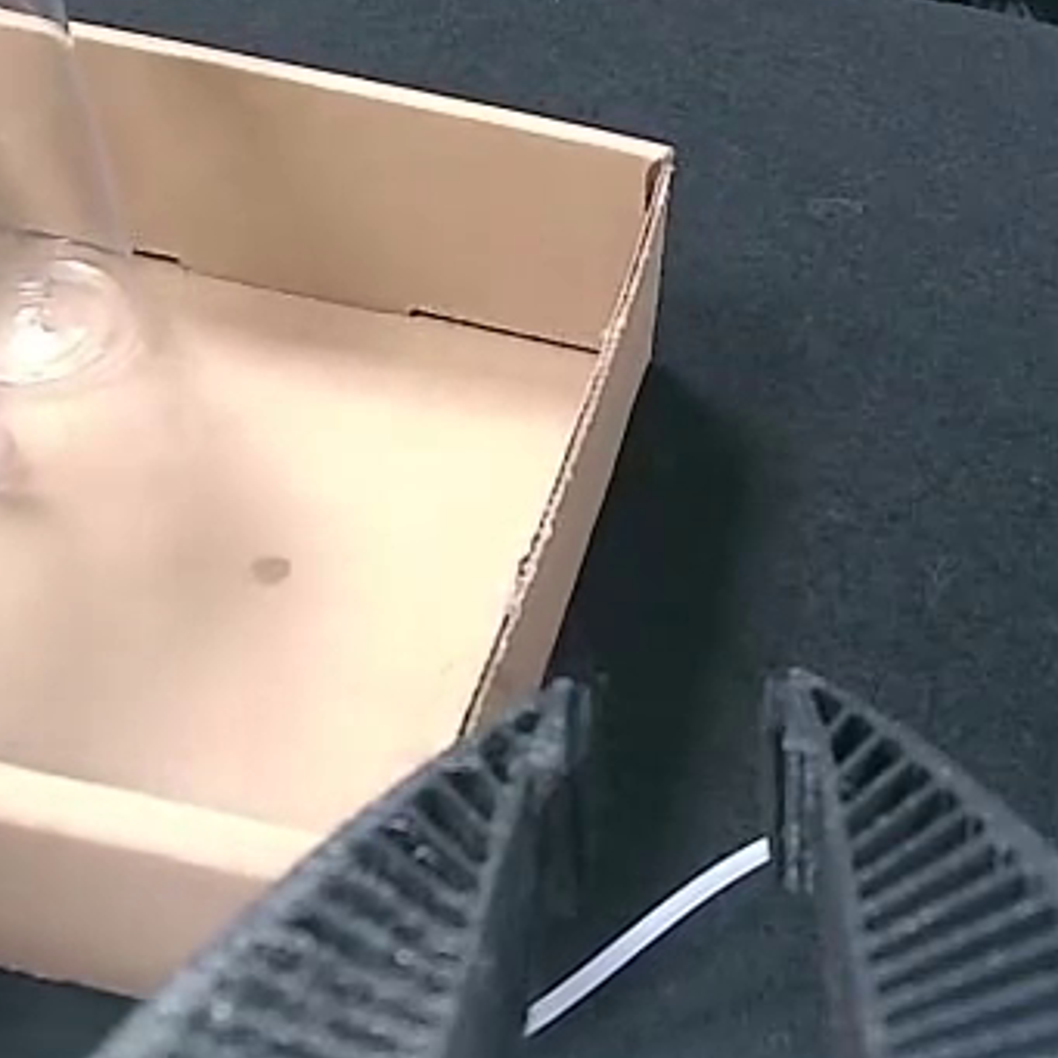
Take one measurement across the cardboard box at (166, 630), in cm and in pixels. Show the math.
Physical size ≈ 18.9 cm
Edge pixels: (52, 972), (350, 80)
Size in pixels = √((350 − 52)² + (972 − 80)²) = 940 px
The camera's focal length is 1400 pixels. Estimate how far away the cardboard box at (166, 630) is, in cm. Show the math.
Distance = focal length × physical size ÷ size in pixels = 1400 × 18.9 ÷ 940 = 28.1 cm
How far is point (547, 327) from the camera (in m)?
0.349
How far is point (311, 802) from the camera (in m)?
0.261
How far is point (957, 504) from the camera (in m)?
0.329
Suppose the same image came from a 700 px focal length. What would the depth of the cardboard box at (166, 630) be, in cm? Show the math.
Distance = focal length × physical size ÷ size in pixels = 700 × 18.9 ÷ 940 = 14.1 cm
